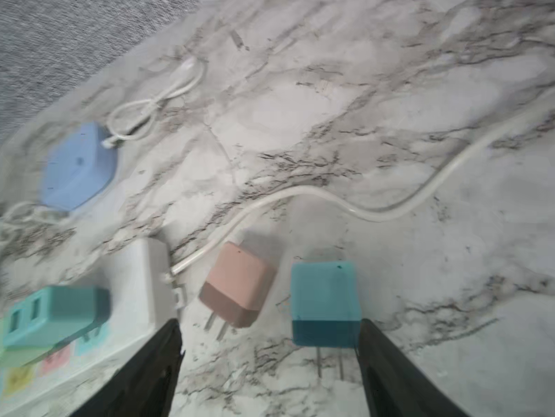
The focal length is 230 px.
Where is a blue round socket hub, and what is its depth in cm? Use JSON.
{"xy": [80, 168], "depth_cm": 29.7}
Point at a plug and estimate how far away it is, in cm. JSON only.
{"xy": [238, 283], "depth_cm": 16.8}
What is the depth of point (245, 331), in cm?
18.1
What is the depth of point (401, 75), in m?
0.213
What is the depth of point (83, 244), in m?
0.289
